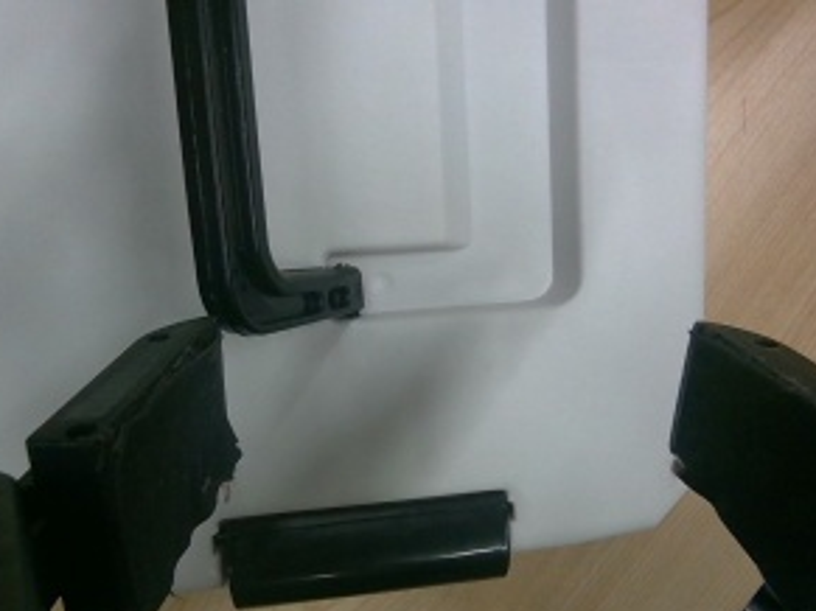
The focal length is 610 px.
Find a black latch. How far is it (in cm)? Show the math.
Position in the image: (363, 547)
Edge pixels: (219, 565), (509, 533)
Size in pixels = √((509 - 219)² + (565 - 533)²) = 292 px
True size ≈ 6.9 cm
Distance from the camera = focal length · true size / size in pixels = 610 · 6.9 / 292 = 14.4 cm
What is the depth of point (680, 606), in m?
0.19
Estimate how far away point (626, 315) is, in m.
0.15
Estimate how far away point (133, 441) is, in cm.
7.0
